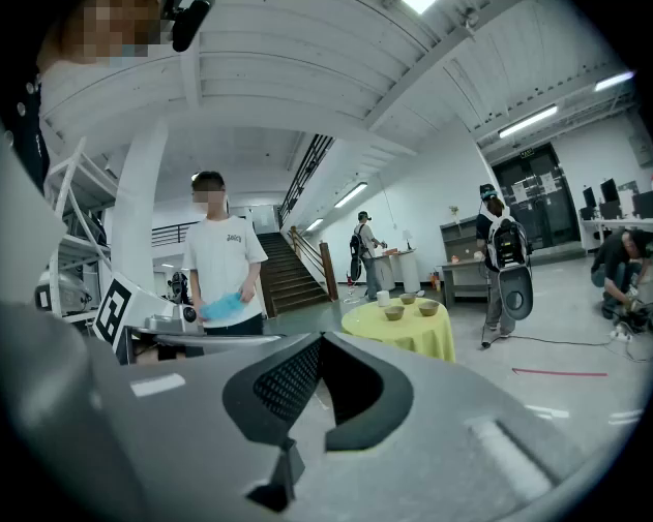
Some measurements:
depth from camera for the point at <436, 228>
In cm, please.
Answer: 226.4 centimeters.
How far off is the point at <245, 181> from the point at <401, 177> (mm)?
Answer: 6172 millimeters.
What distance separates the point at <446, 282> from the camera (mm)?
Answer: 1995 millimeters.
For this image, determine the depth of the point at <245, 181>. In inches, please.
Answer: 231.1 inches.
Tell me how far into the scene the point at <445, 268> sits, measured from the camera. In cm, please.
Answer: 193.8 centimeters.
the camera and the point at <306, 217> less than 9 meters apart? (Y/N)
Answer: Y.
